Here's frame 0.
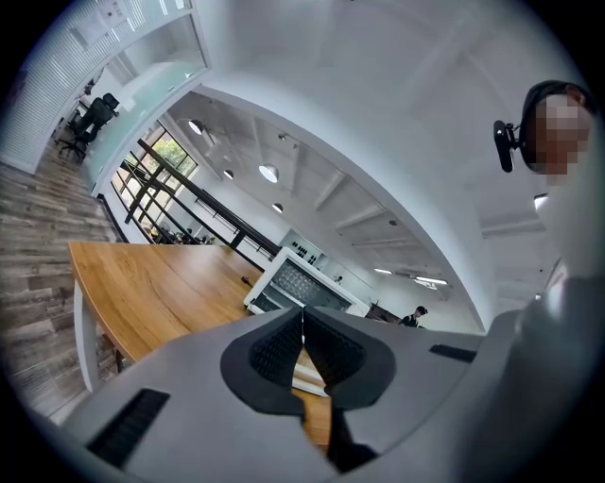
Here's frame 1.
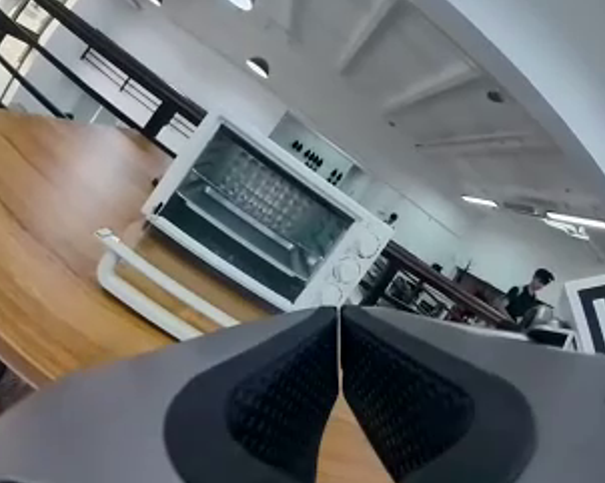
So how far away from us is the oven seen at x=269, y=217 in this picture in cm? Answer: 78.9
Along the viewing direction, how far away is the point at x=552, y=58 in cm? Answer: 118.9
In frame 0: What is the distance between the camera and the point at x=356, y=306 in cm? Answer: 50.1
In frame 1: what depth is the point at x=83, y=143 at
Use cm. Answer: 63.9
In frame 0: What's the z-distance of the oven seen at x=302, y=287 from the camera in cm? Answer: 71.9
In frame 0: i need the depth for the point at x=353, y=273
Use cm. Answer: 622.7
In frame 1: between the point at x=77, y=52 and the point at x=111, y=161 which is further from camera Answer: point at x=77, y=52
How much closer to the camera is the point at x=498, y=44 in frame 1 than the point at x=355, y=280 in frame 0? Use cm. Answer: 503.8
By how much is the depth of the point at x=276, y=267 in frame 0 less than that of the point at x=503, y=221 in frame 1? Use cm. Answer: 553.2
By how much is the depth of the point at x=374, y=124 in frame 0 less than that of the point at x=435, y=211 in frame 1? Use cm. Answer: 480.7
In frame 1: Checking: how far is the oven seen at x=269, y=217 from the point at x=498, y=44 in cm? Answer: 146.7
